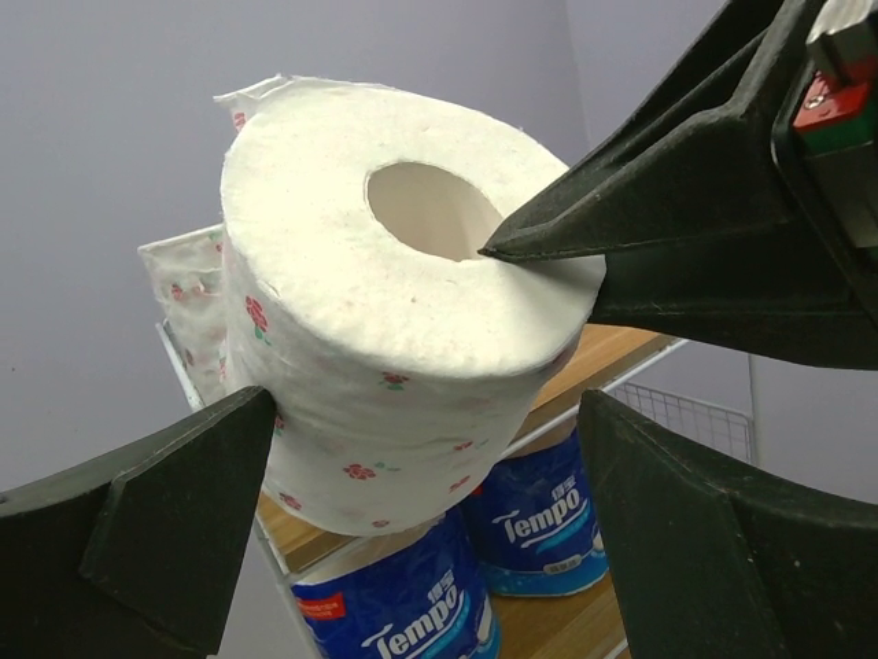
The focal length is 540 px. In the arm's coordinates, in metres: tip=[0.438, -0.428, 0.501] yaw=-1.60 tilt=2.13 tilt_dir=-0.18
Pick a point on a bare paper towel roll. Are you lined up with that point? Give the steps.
Bare paper towel roll: at (404, 349)
Spot straight below the gripper: (419, 403)
Offset right in the picture: about 0.005 m (as if seen from straight overhead; perspective puts the point's pixel left of the landing spot)
Offset up in the picture: about -0.035 m (as if seen from straight overhead; perspective puts the point's pixel above the landing spot)
Picture right, in the arm's axes = (cos(yaw), sin(yaw)) = (cos(-1.60), sin(-1.60)) = (-0.029, -1.000)
Picture up, in the arm's axes = (-sin(yaw), cos(yaw)) = (1.000, -0.029)
Move = offset right * picture right + offset up * picture up = 0.005 * (-0.029, -1.000) + (-0.035) * (1.000, -0.029) = (-0.035, -0.004) m
Target = tip + move = (0.438, -0.428) + (-0.035, -0.004) = (0.403, -0.432) m
Distance to move = sqrt((-0.035)^2 + (-0.004)^2) = 0.035 m
Lined up (within 0.02 m)? 0.035 >= 0.02, so no
